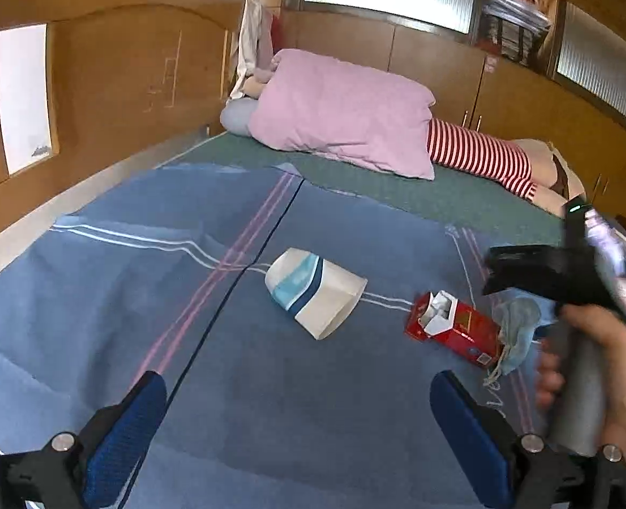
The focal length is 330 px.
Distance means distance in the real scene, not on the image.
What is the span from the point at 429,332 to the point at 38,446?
369mm

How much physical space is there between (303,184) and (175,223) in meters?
0.263

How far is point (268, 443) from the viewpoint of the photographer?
8.20 inches

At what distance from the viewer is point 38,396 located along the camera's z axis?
184 millimetres

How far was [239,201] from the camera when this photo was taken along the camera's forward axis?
1.671ft

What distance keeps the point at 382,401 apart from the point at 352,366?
4.3 cm

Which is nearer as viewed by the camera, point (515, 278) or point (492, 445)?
point (492, 445)

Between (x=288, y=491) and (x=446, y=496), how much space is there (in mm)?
121

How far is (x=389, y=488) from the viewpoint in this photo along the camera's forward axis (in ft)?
0.614

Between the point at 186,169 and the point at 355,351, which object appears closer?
the point at 355,351

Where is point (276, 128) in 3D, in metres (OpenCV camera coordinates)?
(-0.089, -0.322, 0.792)

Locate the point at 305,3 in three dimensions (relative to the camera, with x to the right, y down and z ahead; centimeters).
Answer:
(-1.7, -111.3, 114.3)

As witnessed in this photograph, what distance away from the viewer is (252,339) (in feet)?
0.954

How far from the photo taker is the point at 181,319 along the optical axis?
294 millimetres

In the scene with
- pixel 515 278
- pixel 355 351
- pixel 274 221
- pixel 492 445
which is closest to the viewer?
pixel 492 445

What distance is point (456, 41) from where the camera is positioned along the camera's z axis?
1.054 meters

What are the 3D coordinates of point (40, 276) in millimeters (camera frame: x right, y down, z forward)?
(-334, 19, 303)

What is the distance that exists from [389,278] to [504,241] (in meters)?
0.341

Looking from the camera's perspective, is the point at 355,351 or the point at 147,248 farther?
the point at 147,248

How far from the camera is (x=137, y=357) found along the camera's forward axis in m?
0.247

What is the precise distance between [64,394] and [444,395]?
27.3cm

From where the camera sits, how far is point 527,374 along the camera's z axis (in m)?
0.295

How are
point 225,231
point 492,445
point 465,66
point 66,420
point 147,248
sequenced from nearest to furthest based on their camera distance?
point 492,445, point 66,420, point 147,248, point 225,231, point 465,66
